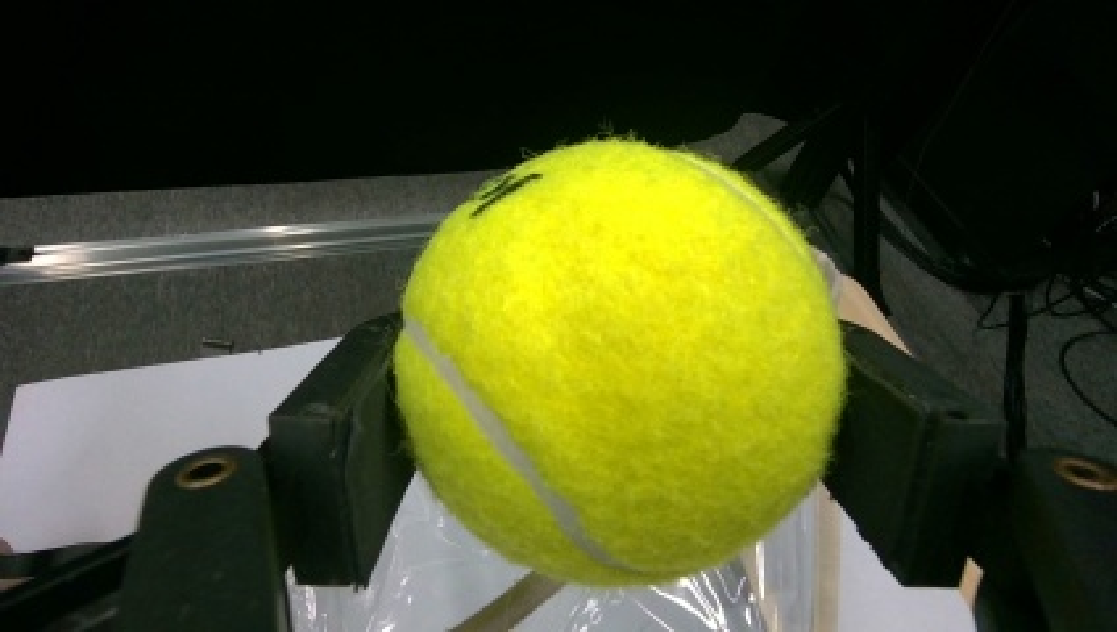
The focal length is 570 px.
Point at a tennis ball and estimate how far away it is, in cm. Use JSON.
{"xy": [617, 362], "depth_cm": 6.5}
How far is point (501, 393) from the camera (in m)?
0.07
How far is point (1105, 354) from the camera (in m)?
1.32
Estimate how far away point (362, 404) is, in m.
0.07
